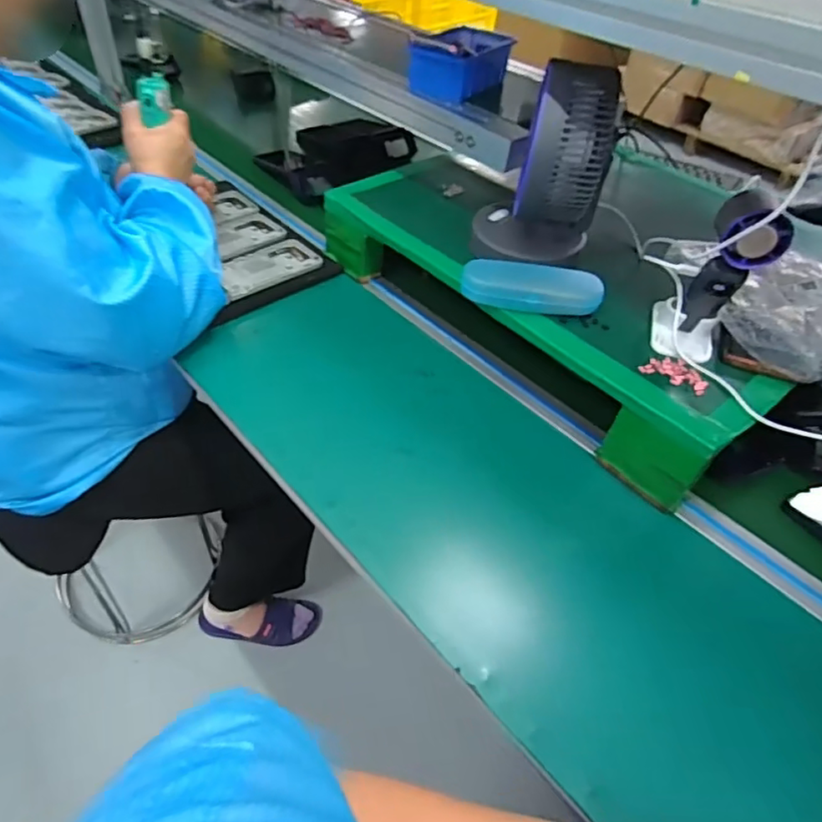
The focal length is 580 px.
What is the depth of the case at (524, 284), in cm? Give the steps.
Endpoints: (460, 279), (603, 298)
Physical size ≈ 16.2 cm
Apparent size = √((603 - 460)² + (298 - 279)²) = 144 px
Depth = focal length × physical size / apparent size = 580 × 16.2 / 144 = 65.2 cm
